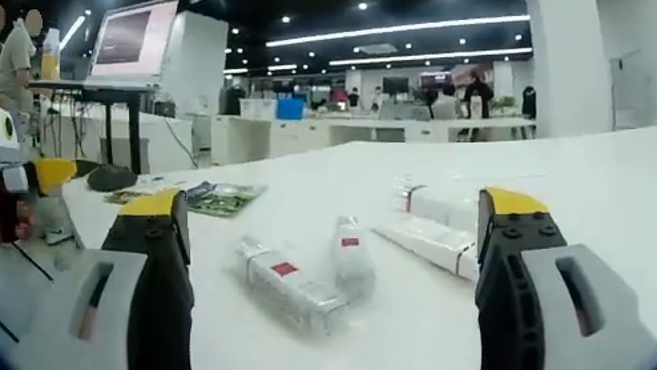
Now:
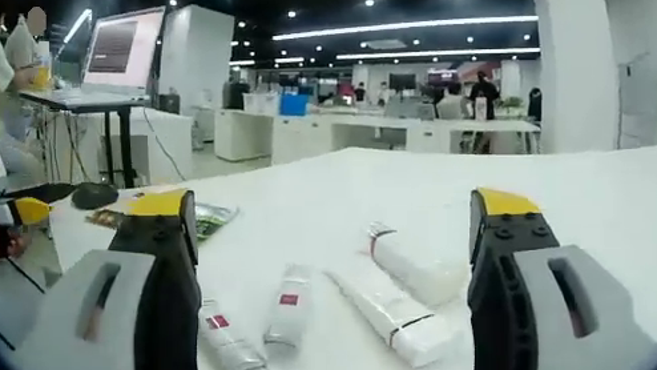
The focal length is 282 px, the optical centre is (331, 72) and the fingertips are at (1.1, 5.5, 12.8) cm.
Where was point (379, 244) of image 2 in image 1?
[416, 197]
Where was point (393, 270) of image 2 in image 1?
[433, 217]
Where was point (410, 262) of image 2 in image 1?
[450, 206]
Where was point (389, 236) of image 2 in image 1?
[424, 190]
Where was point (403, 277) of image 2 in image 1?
[445, 219]
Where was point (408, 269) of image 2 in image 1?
[448, 213]
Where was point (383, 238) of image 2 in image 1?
[419, 192]
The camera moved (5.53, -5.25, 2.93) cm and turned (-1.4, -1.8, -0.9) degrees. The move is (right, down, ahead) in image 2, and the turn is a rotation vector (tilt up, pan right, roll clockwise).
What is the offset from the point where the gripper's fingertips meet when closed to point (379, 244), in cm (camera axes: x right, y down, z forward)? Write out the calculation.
Match in image 1: (416, 197)
Lens distortion: too large to triangulate
Estimated depth: about 28.8 cm
Right of the camera: about 5.8 cm
Down from the camera: about 20.5 cm
From the fingertips = (right, down, depth) - fingertips = (5.8, 20.5, 28.8) - (1.1, 5.5, 12.8) = (4.7, 15.0, 16.0) cm
Would closing now pinch that exact spot? no
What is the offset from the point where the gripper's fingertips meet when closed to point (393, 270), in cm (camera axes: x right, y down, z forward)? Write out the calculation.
Match in image 1: (433, 217)
Lens distortion: too large to triangulate
Estimated depth: about 24.9 cm
Right of the camera: about 6.8 cm
Down from the camera: about 21.9 cm
From the fingertips = (right, down, depth) - fingertips = (6.8, 21.9, 24.9) - (1.1, 5.5, 12.8) = (5.7, 16.4, 12.1) cm
Would closing now pinch that exact spot? no
